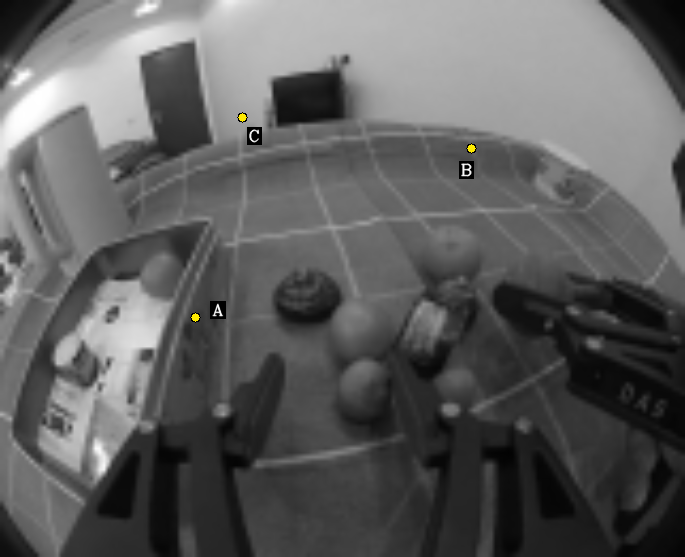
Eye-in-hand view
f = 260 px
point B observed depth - 33.3 cm.
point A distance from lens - 13.3 cm.
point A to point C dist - 324.1 cm.
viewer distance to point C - 242.2 cm.
